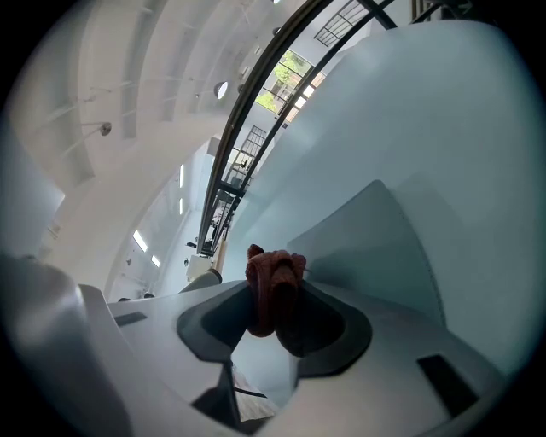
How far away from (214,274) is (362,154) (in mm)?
232

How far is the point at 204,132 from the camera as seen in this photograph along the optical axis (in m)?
3.676

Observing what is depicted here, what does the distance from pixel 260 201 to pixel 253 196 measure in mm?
129

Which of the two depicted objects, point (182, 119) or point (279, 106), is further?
point (279, 106)

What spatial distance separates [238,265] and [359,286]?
1.267ft

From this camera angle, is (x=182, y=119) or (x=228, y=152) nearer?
(x=228, y=152)

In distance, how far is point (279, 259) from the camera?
0.301ft

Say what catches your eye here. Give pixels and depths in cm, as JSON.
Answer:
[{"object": "red cloth", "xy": [274, 287], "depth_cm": 7.9}]

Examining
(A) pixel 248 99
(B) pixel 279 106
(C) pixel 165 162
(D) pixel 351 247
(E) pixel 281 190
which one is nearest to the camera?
(D) pixel 351 247

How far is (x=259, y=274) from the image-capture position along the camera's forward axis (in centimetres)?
8.3

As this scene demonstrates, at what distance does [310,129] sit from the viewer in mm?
289

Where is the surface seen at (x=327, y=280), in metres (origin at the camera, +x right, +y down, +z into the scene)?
(0.052, 0.062, 0.112)

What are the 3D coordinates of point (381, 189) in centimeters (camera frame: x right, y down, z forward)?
(9.8, -2.6, 9.5)

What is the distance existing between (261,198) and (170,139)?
416.9 cm

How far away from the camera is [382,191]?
3.69 inches

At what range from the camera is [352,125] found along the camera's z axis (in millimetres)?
157

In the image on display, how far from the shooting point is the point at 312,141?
257 mm

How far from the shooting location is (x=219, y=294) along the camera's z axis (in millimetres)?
67
